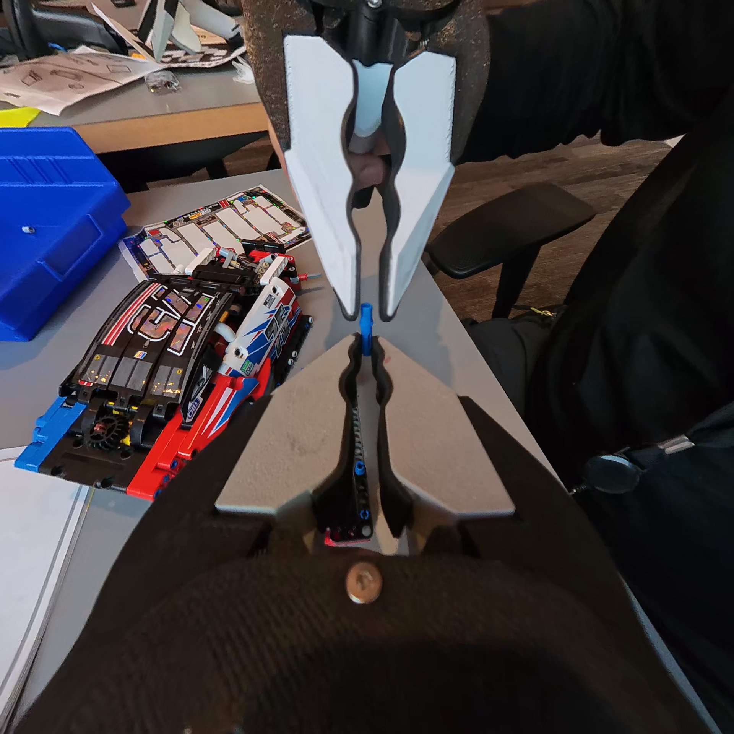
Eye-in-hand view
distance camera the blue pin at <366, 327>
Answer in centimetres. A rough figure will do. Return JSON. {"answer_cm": 13}
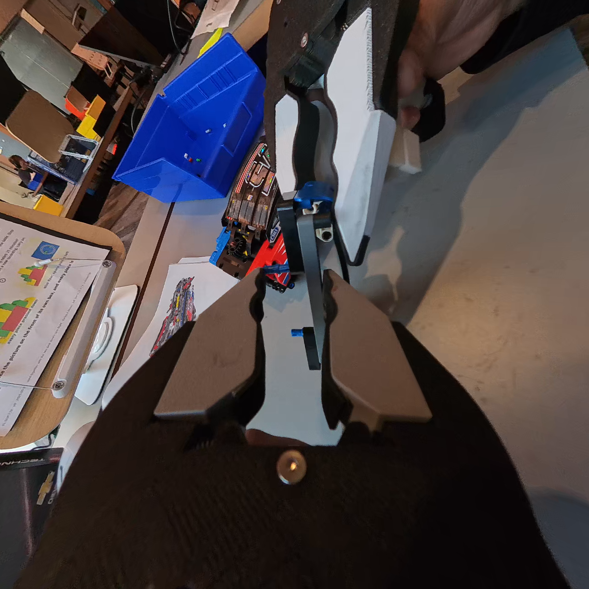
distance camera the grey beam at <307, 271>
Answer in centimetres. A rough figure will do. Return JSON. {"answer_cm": 13}
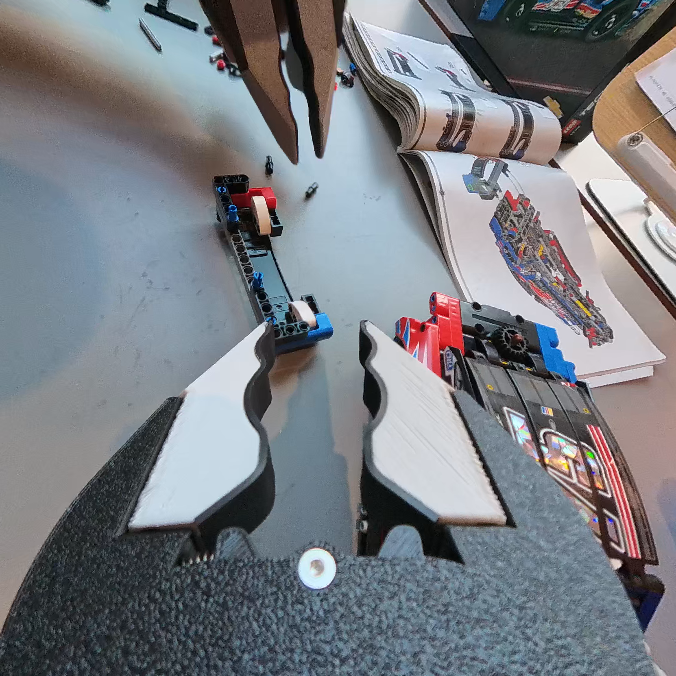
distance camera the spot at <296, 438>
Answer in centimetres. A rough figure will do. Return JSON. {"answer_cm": 18}
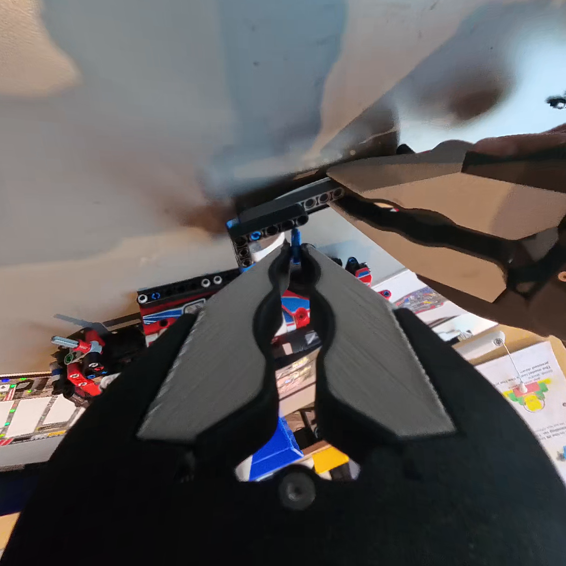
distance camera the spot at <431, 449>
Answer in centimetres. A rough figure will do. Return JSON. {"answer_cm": 6}
